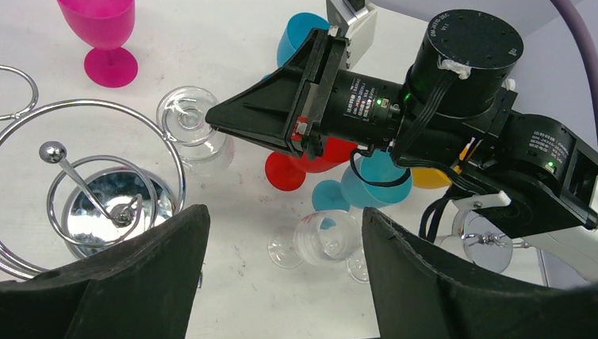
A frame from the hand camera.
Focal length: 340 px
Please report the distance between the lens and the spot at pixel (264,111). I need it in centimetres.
Its depth is about 28.4 cm.
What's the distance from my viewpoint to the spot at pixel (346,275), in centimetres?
Close to 58.2 cm.
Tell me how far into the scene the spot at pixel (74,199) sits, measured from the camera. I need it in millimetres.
Its depth is about 448 mm.
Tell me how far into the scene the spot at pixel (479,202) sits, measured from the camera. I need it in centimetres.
Approximately 24.8 cm.
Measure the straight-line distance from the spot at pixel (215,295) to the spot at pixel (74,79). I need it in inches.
Close to 15.1 in.
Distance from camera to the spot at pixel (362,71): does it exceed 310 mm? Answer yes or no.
Yes
